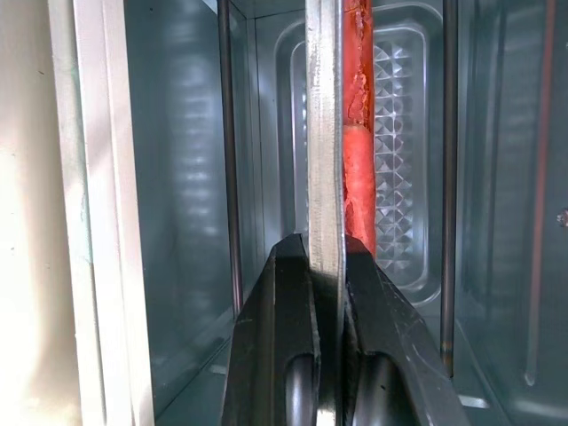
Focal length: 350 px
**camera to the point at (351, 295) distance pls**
6.5 cm from the camera.

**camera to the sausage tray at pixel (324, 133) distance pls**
6.5 cm from the camera.

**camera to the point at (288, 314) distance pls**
6.2 cm from the camera.

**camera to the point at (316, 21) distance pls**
6.5 cm from the camera.

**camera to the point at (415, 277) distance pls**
32.5 cm from the camera.

